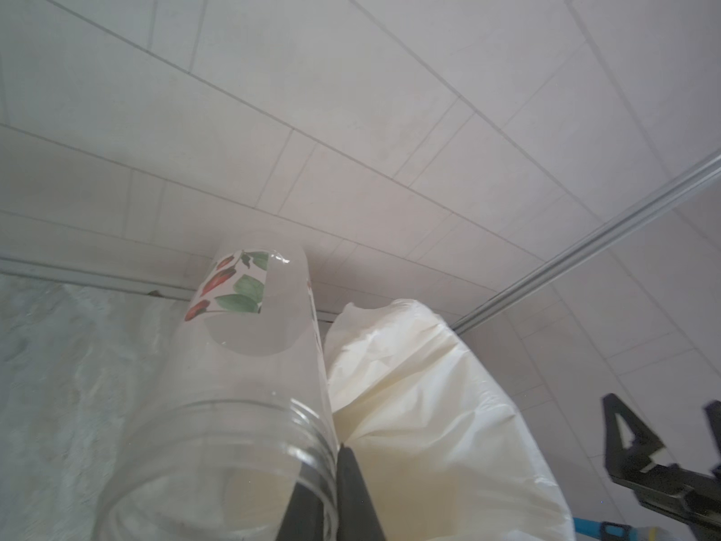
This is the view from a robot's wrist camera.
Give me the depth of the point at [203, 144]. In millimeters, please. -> 376
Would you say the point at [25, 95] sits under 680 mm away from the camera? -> Yes
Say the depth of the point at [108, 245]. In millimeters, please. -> 434
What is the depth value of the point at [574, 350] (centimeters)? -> 76.0
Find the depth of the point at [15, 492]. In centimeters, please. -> 26.5
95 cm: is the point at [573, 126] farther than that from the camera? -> No
